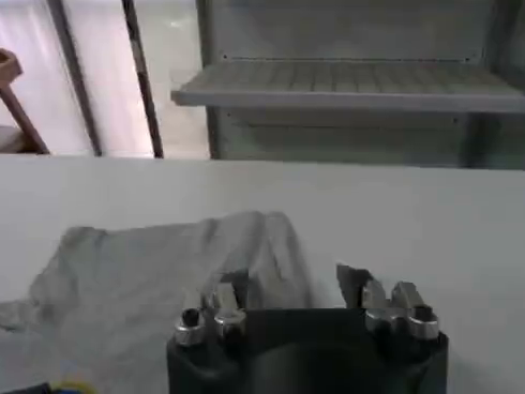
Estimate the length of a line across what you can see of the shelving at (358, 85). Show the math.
Actual size ~ 85.9 cm
Edges: (190, 82), (514, 88)
Size in the image = sqrt((514 - 190)**2 + (88 - 82)**2) = 324 px
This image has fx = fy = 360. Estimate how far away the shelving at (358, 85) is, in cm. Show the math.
Depth = focal length * actual size / size in the image = 360 * 85.9 / 324 = 95.4 cm
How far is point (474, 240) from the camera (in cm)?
27.5
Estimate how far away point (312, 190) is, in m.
0.346
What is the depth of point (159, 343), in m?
0.199
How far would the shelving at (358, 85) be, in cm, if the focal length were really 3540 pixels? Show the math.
Depth = focal length * actual size / size in the image = 3540 * 85.9 / 324 = 938.5 cm
